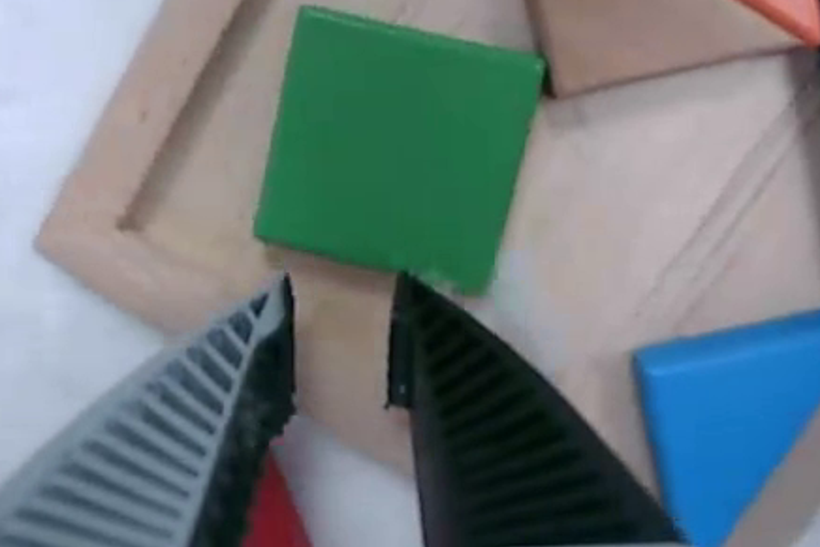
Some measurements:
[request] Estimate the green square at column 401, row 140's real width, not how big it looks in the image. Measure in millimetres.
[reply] 36 millimetres
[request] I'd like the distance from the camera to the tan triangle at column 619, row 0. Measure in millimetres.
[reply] 118 millimetres
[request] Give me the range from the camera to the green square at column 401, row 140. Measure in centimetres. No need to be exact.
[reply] 12 centimetres
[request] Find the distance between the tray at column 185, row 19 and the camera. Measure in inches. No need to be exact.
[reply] 5 inches
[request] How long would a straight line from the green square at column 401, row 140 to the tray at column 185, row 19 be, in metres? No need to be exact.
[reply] 0.04 metres
